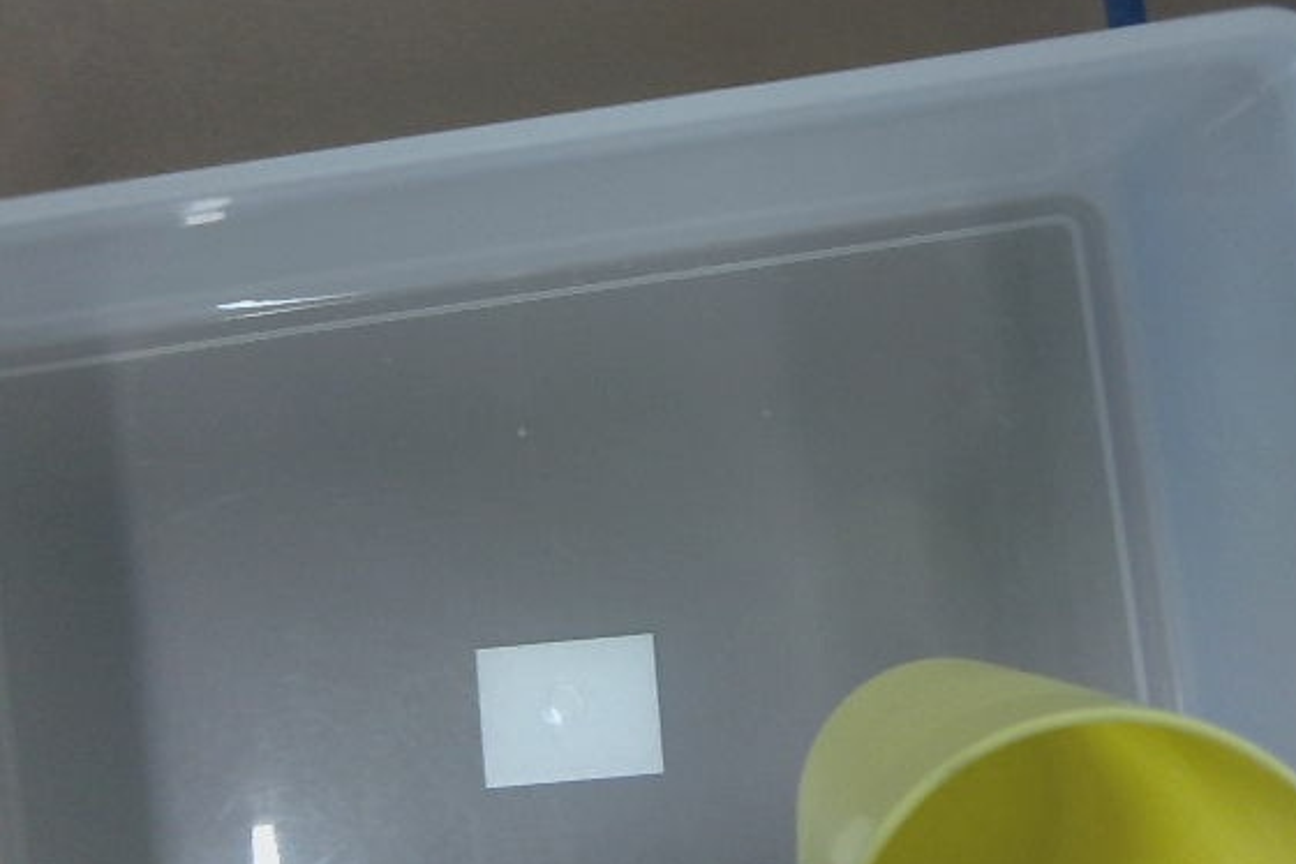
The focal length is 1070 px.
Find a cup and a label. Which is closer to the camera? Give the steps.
Cup: at (1089, 812), depth ~ 21.1 cm
Label: at (569, 712), depth ~ 26.6 cm
Compare the depths: 21.1 < 26.6
Closer: cup
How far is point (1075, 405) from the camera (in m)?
0.266
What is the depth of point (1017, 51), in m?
0.175
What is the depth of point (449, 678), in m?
0.266
